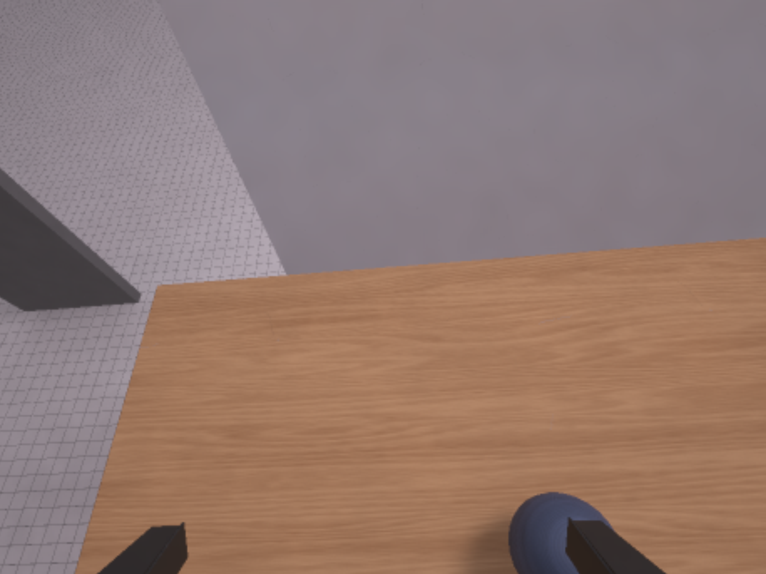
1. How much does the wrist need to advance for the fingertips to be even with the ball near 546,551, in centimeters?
2.9 cm.
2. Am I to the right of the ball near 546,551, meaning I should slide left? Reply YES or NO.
NO.
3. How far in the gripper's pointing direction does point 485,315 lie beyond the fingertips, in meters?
0.129 m.
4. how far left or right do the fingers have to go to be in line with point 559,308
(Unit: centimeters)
10.7 cm right.
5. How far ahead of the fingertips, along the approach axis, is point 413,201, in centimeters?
41.7 cm.
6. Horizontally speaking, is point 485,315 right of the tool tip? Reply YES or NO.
YES.
